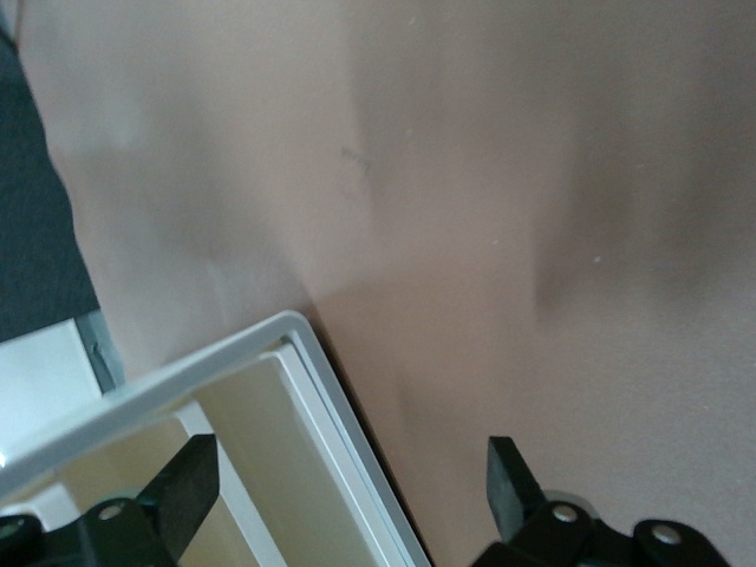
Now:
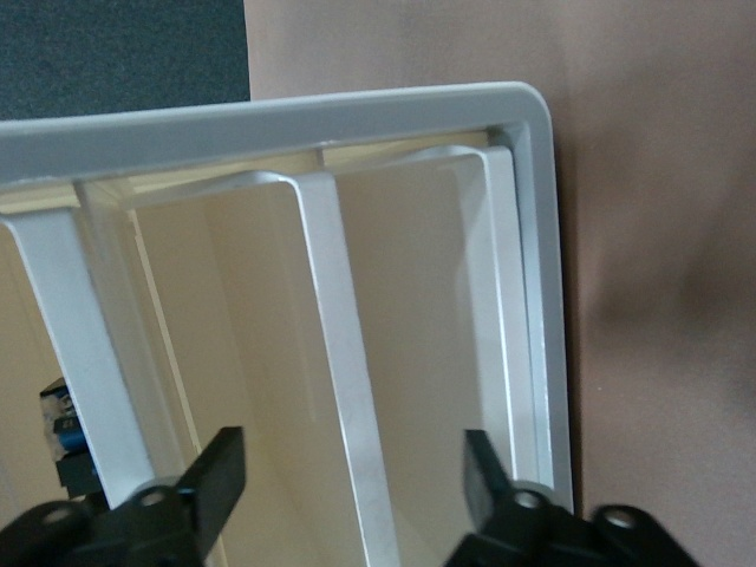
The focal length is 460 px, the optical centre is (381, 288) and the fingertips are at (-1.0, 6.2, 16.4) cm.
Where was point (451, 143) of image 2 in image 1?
[259, 352]
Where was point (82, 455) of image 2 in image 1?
out of view
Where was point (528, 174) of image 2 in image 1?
[305, 354]
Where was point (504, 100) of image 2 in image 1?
[278, 325]
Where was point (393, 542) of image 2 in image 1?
out of view
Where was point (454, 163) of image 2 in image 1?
[264, 362]
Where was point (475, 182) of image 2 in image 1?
[280, 367]
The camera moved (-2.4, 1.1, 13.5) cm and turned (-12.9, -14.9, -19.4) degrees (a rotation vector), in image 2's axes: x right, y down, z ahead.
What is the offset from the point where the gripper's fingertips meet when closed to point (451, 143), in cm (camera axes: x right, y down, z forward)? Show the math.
Same point in image 1: (259, 352)
Lens distortion: small
Without the rotation = (259, 352) rotated by (12.9, 14.9, 19.4) degrees = (383, 226)
Parallax in y = 226 - 143 = 83 px
Pixels from centre = 226 - 288 = -62 px
Depth = (focal length × move down - pixels from centre × move ahead) / parallax = (460 × 1.1 - (-62) × 13.5) / 83 = (506 - (-837)) / 83 = 1343 / 83 = 16.2 cm
Right of the camera = (x - centre x) × depth / focal length = (451 - 381) × 16.2 / 460 = 2.5 cm
Down from the camera = (y - centre y) × depth / focal length = (143 - 288) × 16.2 / 460 = -5.1 cm
Offset = (right, down, depth) - fingertips = (2.5, -5.1, 16.2) - (-1.0, 6.2, 16.4) = (3.5, -11.3, -0.2) cm
If I closed now, would that point be between the fingertips? no
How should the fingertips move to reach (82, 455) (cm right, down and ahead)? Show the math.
Same point in image 1: out of view, so can't triangulate
Depth ≈ 15.6 cm
Right of the camera ≈ -10.3 cm
Down from the camera ≈ 5.7 cm
Offset = (right, down, depth) - fingertips = (-10.3, 5.7, 15.6) - (-1.0, 6.2, 16.4) = (-9.3, -0.5, -0.8) cm
If I closed now, would that point be between the fingertips? no
